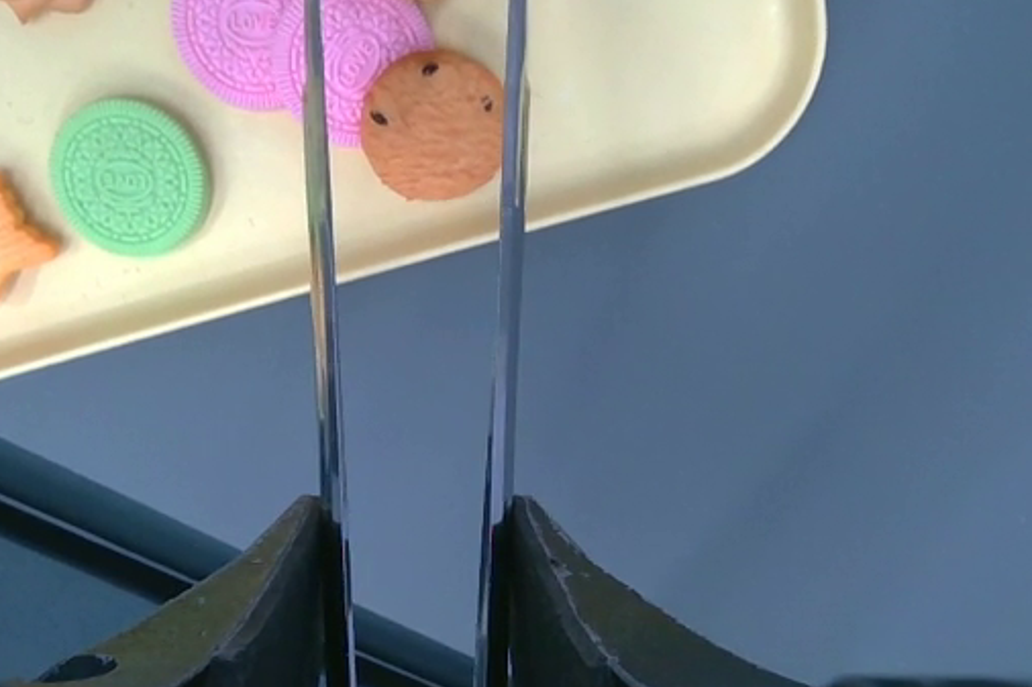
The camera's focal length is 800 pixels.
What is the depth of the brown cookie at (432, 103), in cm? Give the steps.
Real size ≈ 4.0 cm
Edge pixels: (432, 49), (432, 200)
Size in pixels = 200 - 49 = 151 px
Distance = focal length × real size / size in pixels = 800 × 4.0 / 151 = 21.2 cm
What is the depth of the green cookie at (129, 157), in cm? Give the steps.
Real size ≈ 4.3 cm
Edge pixels: (129, 98), (129, 255)
Size in pixels = 255 - 98 = 157 px
Distance = focal length × real size / size in pixels = 800 × 4.3 / 157 = 21.9 cm
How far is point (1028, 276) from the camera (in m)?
0.258
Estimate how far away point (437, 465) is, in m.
0.277
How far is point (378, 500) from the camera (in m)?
0.282
